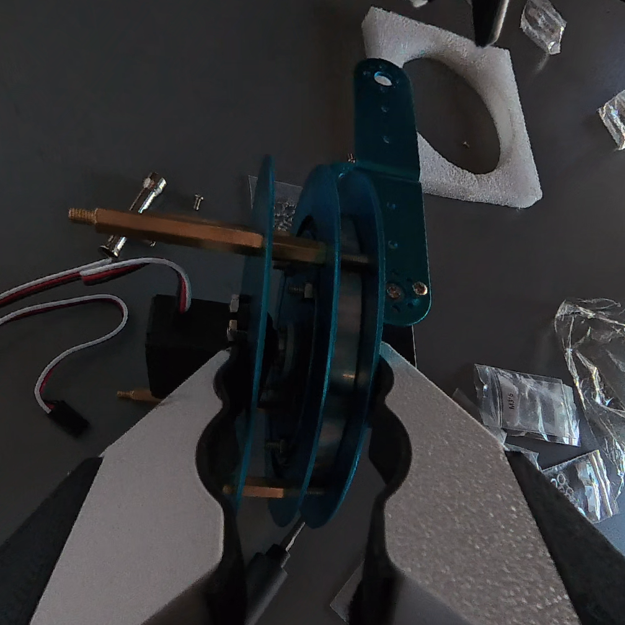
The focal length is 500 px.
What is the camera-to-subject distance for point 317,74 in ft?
1.061

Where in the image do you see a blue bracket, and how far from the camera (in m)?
(387, 133), 0.199 m

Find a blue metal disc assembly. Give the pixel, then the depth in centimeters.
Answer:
(335,314), 12.0 centimeters

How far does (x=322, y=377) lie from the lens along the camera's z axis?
0.118 metres

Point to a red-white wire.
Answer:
[72, 300]

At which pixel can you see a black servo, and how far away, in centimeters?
(186, 346), 15.7 centimeters

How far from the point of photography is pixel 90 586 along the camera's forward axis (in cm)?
6.4

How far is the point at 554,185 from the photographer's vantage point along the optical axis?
39.1 centimetres

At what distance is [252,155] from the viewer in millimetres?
281

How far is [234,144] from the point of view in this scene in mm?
278
